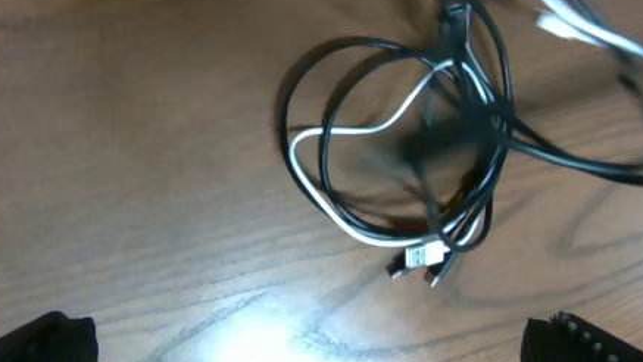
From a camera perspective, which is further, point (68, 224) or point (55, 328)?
point (68, 224)

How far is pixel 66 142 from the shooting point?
0.26m

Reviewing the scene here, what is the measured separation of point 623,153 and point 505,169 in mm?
102

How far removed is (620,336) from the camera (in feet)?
1.18

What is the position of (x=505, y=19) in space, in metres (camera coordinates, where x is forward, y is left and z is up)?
(0.329, -0.127, 0.111)

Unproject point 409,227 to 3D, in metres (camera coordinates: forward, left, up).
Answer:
(0.314, -0.057, -0.030)

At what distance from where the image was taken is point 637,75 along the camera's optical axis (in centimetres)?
36.0

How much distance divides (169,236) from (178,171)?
1.48 inches

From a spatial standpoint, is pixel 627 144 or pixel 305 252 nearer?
pixel 305 252

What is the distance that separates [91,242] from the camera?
26.4 centimetres

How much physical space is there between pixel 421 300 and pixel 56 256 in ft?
0.73

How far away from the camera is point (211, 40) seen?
27.9cm

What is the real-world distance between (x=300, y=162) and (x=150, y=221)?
0.09 metres

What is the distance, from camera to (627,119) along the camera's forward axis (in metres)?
0.36

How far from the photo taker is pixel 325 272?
300 mm

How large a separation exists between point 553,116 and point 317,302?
21.1cm

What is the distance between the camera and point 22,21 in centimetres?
25.2

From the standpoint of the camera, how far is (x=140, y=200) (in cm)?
27.0

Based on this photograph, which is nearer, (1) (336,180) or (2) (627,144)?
(1) (336,180)

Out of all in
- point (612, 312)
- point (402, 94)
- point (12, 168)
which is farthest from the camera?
point (612, 312)

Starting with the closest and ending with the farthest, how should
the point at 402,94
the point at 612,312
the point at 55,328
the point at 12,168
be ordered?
the point at 55,328 < the point at 12,168 < the point at 402,94 < the point at 612,312

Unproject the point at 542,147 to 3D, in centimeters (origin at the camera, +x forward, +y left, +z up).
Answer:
(33.9, -15.5, 2.3)

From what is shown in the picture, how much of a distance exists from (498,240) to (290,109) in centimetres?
16.8
